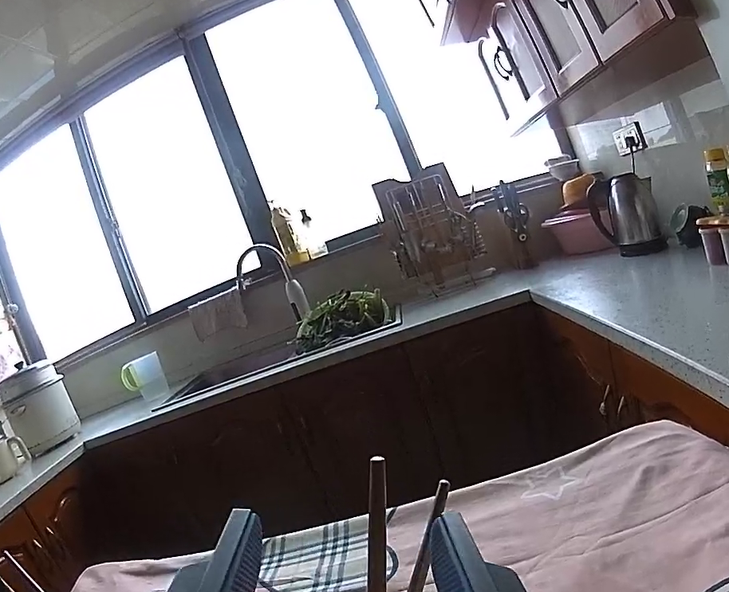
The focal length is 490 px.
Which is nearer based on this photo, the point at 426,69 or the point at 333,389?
the point at 333,389

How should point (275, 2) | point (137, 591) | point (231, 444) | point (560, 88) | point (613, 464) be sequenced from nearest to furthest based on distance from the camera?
point (613, 464), point (137, 591), point (560, 88), point (231, 444), point (275, 2)

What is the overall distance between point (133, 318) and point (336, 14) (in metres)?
1.643

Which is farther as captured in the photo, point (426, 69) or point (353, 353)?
point (426, 69)

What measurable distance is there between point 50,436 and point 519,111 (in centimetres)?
196.2

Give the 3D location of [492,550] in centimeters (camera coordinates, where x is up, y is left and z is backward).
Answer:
(-21.7, -11.5, -37.6)

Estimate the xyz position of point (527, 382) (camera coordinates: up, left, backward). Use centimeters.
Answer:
(-21.6, -43.1, -123.3)

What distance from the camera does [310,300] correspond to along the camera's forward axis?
5.888ft

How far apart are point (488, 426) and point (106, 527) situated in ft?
4.011

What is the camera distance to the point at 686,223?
1047mm

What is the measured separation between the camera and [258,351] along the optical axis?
1.797 m

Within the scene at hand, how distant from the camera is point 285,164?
1.995 m

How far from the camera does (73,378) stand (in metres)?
1.963

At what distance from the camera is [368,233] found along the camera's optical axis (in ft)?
6.289

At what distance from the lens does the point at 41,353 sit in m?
2.098

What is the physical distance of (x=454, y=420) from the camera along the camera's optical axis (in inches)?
49.80

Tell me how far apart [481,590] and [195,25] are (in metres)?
2.369

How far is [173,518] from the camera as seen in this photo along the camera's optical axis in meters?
1.346

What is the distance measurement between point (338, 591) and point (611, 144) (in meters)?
1.661

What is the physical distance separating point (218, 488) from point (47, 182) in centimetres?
179.1

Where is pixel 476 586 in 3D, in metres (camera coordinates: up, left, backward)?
(-0.052, -0.021, -0.077)

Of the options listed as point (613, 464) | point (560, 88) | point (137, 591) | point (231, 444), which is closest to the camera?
point (613, 464)

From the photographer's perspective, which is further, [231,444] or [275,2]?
[275,2]
